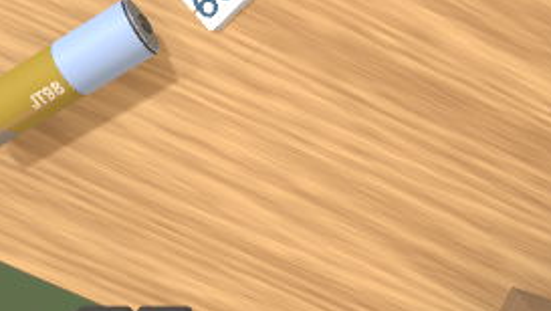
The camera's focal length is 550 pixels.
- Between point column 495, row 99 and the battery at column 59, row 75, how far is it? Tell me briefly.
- Straight line: 137 millimeters.
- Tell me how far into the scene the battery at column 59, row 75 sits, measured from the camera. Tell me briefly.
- The depth is 165 millimeters.
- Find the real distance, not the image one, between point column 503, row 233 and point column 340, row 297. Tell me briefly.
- I'd say 61 millimeters.
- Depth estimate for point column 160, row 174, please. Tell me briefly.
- 190 millimeters, roughly.
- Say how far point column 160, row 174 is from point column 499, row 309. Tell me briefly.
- Around 132 millimeters.
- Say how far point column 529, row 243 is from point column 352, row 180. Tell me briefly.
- Roughly 66 millimeters in a straight line.
